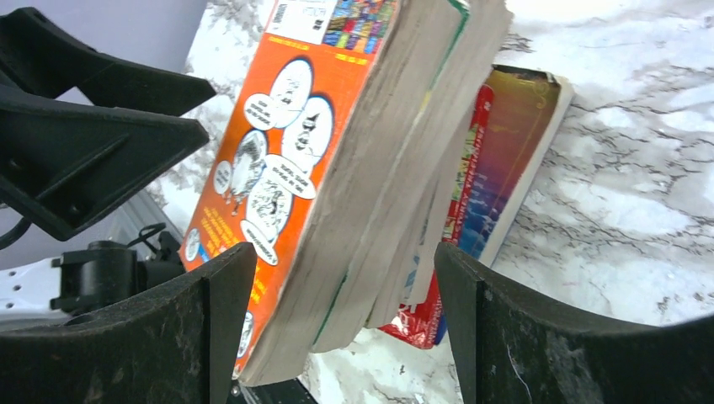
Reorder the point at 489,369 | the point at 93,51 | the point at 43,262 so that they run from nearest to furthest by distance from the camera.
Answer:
the point at 489,369 < the point at 93,51 < the point at 43,262

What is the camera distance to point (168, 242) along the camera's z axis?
565 millimetres

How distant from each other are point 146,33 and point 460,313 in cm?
70.3

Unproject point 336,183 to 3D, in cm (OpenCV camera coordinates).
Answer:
(-1.0, -0.9, 15.3)

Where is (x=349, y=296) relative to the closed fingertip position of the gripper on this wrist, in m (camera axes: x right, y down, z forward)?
(0.001, 0.029, 0.037)

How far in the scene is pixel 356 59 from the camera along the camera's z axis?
0.157 m

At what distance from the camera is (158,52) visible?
0.627 m

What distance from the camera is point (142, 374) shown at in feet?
0.234

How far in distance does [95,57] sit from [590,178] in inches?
13.64

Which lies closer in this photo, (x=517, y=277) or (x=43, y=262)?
(x=517, y=277)

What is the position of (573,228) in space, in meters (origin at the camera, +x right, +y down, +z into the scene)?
(0.150, 0.017, 0.254)

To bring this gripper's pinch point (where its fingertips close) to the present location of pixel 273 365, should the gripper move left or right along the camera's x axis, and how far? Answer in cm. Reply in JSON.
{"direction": "left", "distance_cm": 3.6}

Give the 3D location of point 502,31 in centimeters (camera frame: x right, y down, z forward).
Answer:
(6.7, -8.2, 17.1)

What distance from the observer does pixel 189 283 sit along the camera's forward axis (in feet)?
0.324

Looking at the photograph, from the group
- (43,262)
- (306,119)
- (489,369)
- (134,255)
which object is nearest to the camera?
(489,369)

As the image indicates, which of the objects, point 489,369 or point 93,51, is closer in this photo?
point 489,369

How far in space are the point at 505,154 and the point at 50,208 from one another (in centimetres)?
26.8

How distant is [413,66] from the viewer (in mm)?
149

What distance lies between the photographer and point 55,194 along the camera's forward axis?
174 mm

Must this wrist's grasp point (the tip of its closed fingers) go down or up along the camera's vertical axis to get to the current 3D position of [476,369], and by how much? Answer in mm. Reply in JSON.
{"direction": "down", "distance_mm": 26}

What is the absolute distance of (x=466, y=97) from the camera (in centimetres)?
17.6

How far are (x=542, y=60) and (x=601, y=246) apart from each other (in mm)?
147

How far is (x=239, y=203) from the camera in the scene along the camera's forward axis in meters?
0.210

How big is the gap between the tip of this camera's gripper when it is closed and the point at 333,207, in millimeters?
19

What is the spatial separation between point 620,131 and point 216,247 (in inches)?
10.85

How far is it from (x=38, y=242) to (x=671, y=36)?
2.918 feet

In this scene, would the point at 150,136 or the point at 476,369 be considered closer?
the point at 476,369
